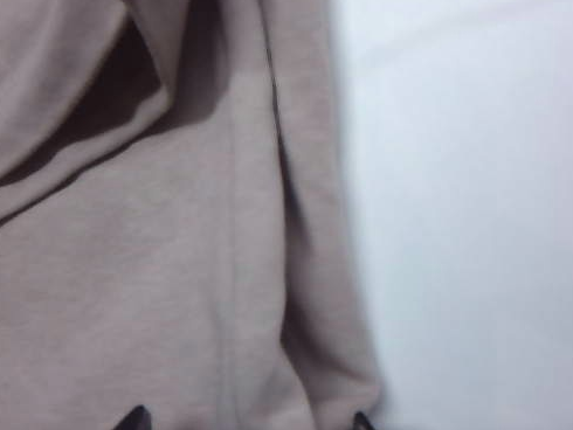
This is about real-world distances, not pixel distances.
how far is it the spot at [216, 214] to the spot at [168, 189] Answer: Estimated: 1.7 centimeters.
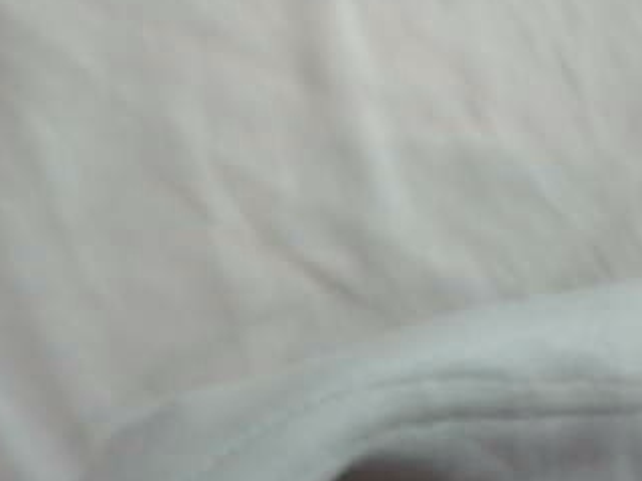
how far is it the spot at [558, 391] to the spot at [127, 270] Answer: Estimated: 9.6 centimeters.
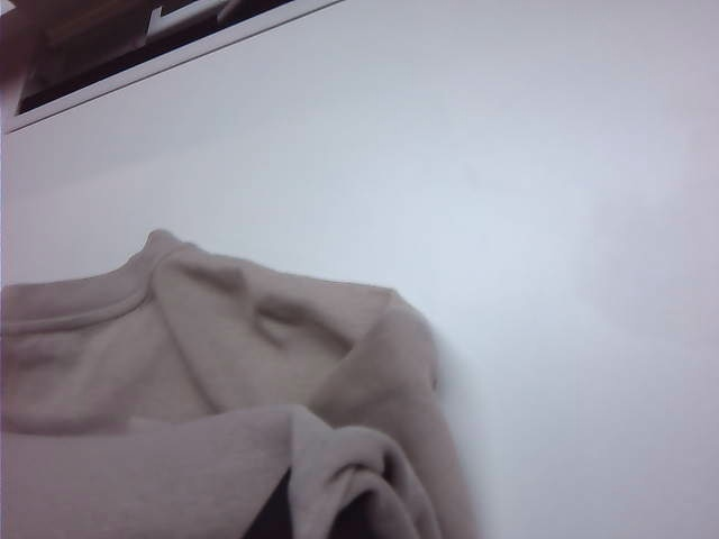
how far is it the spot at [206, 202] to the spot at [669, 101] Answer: Estimated: 22.7 centimeters.
